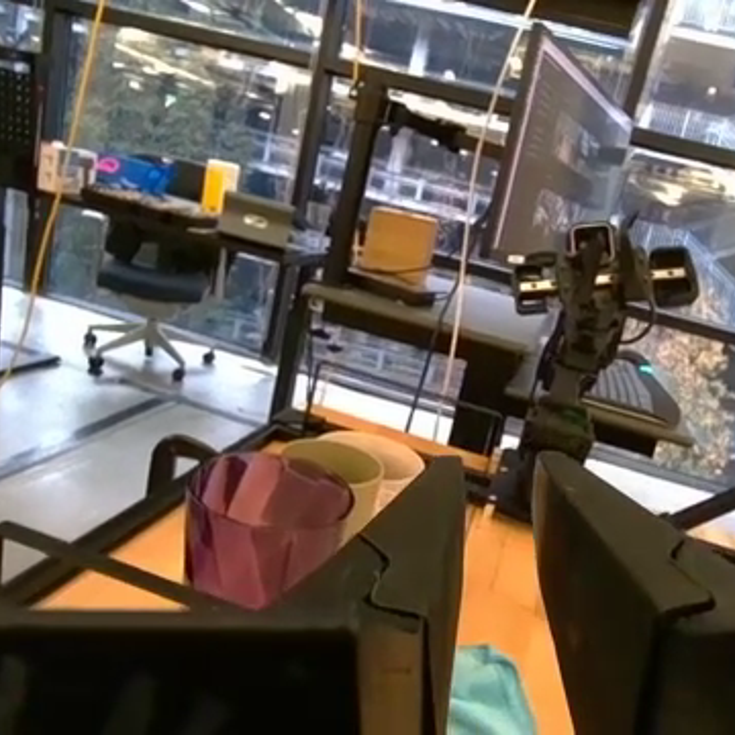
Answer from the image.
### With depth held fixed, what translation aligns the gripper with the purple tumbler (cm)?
11.5 centimetres left, then 15.6 centimetres down

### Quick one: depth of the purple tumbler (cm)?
39.8 centimetres

